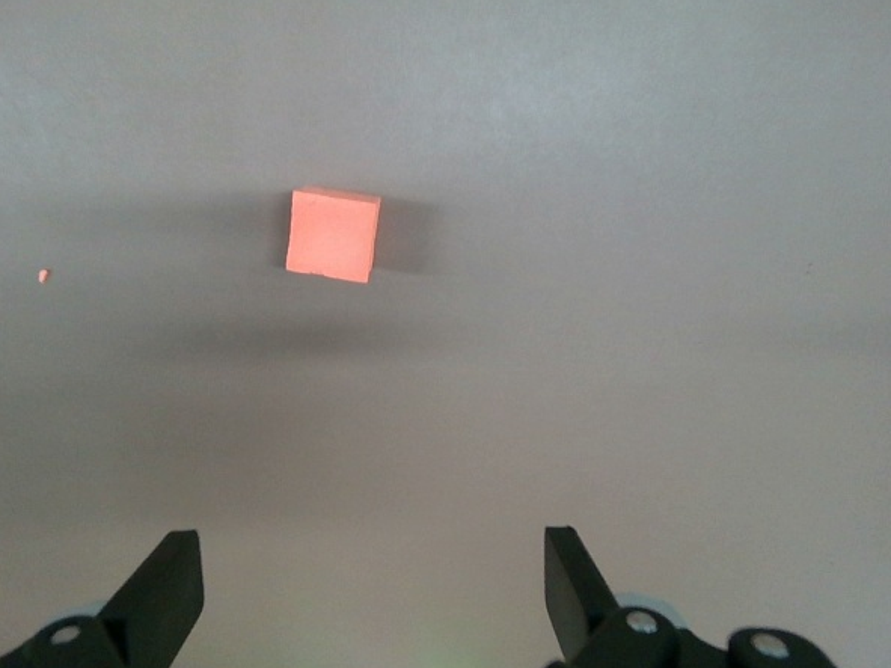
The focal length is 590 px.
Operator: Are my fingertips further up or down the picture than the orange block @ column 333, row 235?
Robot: down
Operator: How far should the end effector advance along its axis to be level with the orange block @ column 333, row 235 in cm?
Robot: 27.3 cm
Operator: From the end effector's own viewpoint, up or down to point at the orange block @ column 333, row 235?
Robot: up
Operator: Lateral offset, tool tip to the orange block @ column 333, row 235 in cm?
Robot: left 4.4 cm
